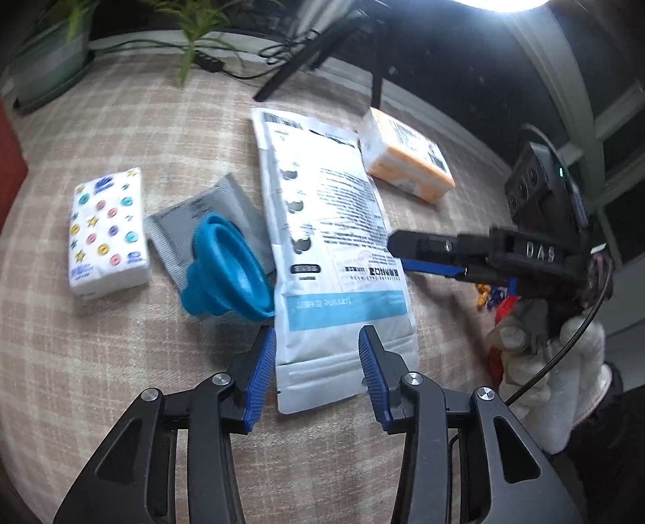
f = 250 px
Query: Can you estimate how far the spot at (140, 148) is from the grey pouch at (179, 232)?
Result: Approximately 3.6 inches.
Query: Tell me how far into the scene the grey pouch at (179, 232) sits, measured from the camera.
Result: Approximately 5.4 inches.
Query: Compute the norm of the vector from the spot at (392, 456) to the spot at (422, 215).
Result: Approximately 10.2 inches.
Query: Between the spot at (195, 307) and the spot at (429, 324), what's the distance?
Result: Approximately 7.9 inches.
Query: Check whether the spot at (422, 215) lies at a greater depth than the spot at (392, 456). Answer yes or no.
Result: Yes.
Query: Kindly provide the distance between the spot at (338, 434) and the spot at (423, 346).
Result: Approximately 4.4 inches.
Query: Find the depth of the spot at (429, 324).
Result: Approximately 8.4 inches.
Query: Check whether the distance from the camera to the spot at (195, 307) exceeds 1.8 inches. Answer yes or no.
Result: Yes.
